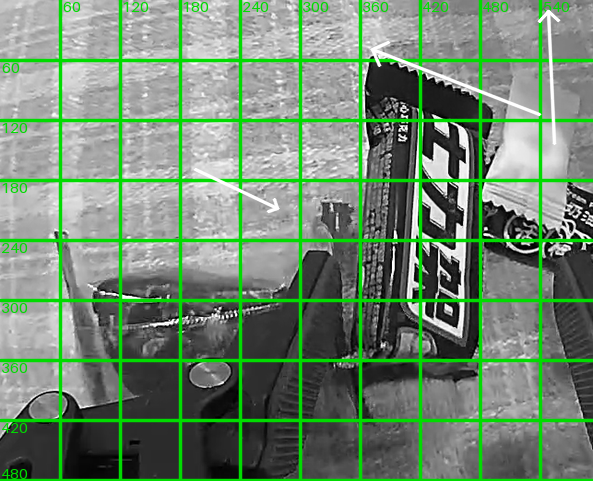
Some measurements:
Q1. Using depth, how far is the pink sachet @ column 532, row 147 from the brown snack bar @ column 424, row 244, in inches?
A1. 1.6 inches

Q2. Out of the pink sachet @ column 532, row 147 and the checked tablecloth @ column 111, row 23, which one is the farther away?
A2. the checked tablecloth

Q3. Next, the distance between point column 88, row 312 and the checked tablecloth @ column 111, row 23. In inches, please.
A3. 3.5 inches

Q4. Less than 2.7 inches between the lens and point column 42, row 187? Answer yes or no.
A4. no

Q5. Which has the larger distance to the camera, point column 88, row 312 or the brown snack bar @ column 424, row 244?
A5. point column 88, row 312

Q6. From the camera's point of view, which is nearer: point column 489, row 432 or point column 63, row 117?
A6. point column 489, row 432

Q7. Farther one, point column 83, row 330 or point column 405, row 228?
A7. point column 83, row 330

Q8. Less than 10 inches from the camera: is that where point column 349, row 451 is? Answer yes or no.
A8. yes

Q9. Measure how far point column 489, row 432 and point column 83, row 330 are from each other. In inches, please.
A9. 4.4 inches

